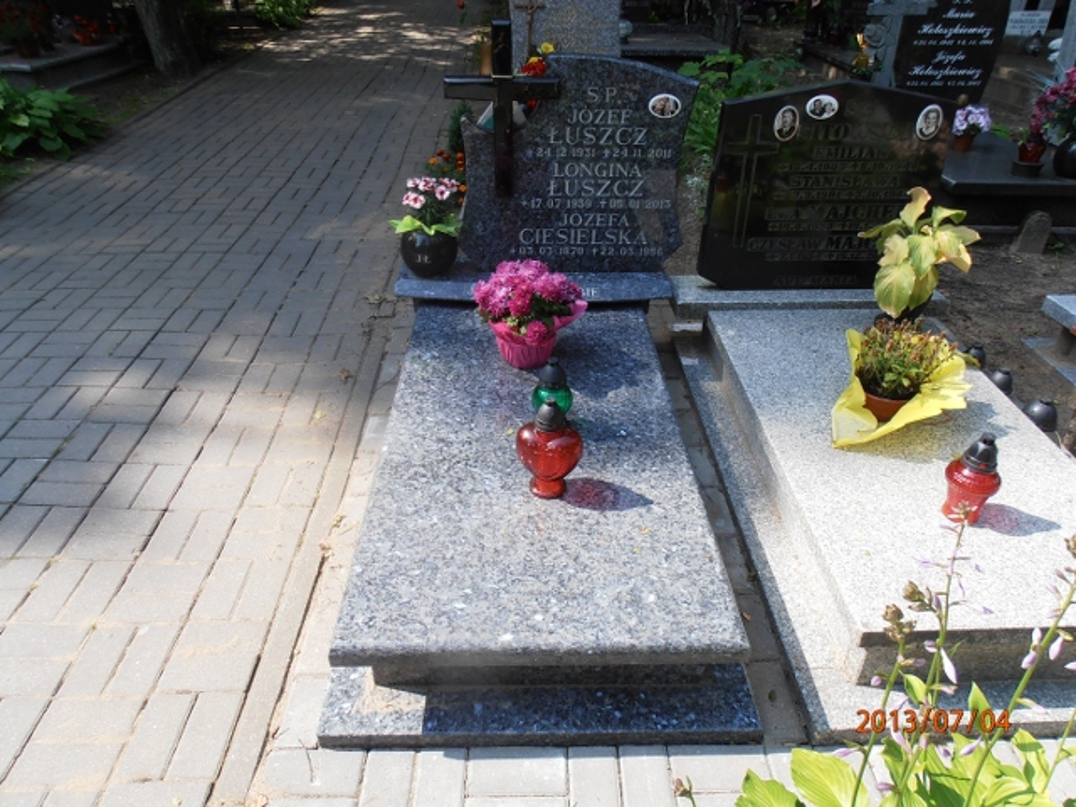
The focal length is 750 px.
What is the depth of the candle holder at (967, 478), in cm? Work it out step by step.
Edge pixels: (981, 435), (972, 524)
Real size ≈ 20.7 cm
Size in the image = √((981 − 972)² + (524 − 435)²) = 89 px
Distance from the camera = focal length × real size ÷ size in the image = 750 × 20.7 ÷ 89 = 174.4 cm
